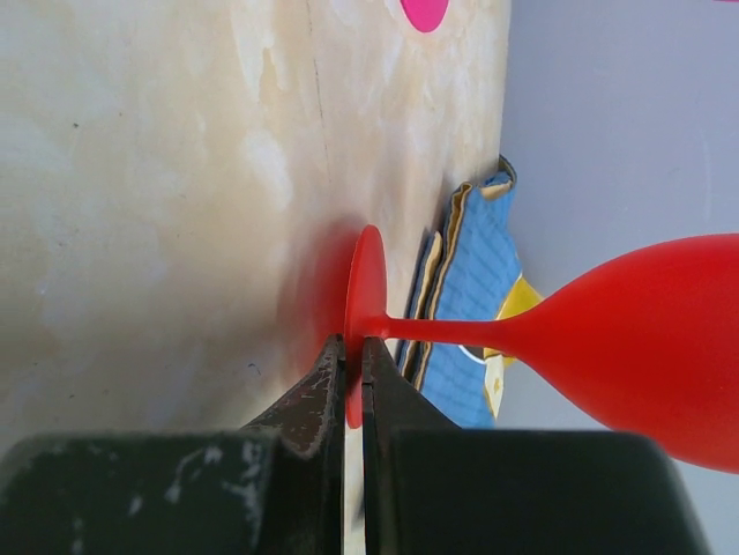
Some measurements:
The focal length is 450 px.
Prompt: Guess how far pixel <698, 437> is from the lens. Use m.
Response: 0.128

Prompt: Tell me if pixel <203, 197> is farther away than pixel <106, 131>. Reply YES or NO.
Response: YES.

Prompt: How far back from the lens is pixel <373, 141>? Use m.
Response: 0.179

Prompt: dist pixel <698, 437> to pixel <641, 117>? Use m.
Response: 0.331

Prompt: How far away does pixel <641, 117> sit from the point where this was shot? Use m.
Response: 0.372

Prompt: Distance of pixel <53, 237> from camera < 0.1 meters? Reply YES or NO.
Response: YES.

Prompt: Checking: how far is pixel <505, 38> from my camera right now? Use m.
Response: 0.336

